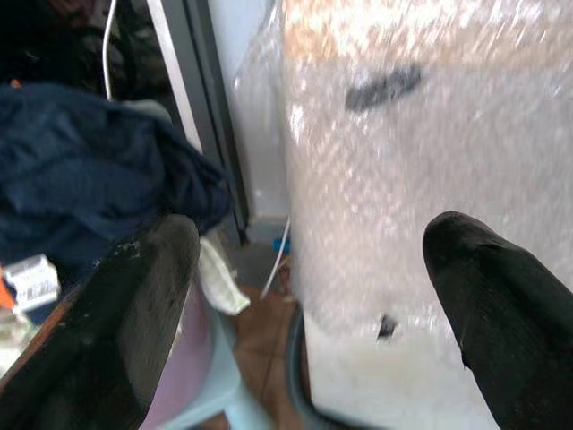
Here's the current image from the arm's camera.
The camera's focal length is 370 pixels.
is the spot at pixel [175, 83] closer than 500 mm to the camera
No.
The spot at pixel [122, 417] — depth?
Estimated at 6.2 cm.
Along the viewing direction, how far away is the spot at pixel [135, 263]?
Around 6.9 cm.
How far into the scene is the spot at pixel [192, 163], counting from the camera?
That's 41.3 cm.
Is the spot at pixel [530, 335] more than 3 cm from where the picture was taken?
Yes.
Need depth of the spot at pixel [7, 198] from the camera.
That's 27.4 cm.
